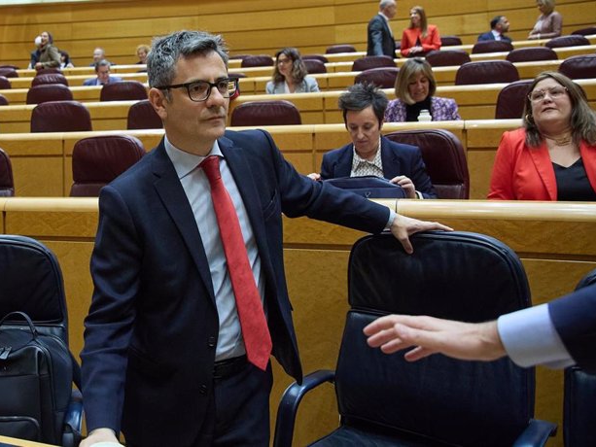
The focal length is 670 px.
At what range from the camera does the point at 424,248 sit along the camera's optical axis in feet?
3.65

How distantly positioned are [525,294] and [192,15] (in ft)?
26.4

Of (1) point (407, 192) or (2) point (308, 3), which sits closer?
(1) point (407, 192)

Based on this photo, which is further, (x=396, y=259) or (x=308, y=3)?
(x=308, y=3)

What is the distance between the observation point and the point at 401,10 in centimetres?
760

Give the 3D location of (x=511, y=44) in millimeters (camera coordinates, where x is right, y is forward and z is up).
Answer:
(1763, 5582, 1479)

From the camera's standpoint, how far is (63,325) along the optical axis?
4.12 ft

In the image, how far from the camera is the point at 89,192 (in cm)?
251

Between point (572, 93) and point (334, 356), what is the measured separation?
1.05 meters

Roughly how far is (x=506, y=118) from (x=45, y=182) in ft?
6.61

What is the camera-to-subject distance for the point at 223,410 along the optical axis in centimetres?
100

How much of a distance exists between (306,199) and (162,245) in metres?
0.28

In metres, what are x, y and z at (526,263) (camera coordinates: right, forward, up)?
(0.42, 1.24, -0.07)

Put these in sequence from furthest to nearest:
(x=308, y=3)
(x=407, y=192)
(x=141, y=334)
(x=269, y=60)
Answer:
1. (x=308, y=3)
2. (x=269, y=60)
3. (x=407, y=192)
4. (x=141, y=334)

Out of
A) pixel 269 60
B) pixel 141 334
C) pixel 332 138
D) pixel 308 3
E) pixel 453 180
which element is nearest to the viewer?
pixel 141 334

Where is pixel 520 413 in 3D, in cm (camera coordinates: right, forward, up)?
(33, 101, -28)

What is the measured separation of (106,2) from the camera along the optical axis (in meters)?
8.69

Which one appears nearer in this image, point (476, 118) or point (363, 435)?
point (363, 435)

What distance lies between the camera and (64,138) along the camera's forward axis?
2.90 metres

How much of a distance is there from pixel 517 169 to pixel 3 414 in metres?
1.41

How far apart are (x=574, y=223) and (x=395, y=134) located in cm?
104

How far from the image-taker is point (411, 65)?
2.77 metres

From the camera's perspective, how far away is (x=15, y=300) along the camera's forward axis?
126cm
